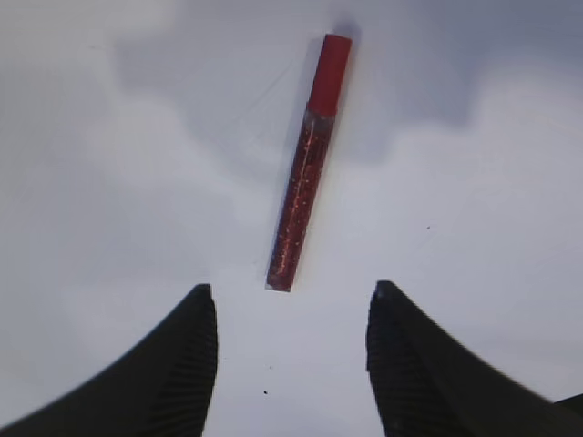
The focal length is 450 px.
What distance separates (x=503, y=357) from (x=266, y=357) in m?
0.131

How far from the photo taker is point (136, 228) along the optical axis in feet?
0.856

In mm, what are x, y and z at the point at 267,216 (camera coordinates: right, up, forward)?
(-14, -8, 234)

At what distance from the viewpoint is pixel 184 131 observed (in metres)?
0.229

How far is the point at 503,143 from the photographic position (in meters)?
0.190

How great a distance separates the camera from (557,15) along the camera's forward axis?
168 mm

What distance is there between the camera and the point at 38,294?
0.998ft

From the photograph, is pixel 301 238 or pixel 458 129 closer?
pixel 458 129

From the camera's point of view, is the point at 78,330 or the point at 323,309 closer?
the point at 323,309

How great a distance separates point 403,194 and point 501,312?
76mm

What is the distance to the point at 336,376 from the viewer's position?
261mm

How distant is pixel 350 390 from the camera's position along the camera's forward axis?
0.262 m

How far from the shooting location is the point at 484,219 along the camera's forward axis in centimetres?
20.4

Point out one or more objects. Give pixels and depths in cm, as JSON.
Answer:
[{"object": "glue", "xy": [305, 174], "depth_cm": 20.8}]

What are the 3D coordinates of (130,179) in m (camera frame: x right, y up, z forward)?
(-0.090, 0.012, 0.249)

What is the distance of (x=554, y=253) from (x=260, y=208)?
0.457 feet

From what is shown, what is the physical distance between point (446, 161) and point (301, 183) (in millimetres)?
66

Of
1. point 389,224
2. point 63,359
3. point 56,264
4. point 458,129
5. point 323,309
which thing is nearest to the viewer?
point 458,129
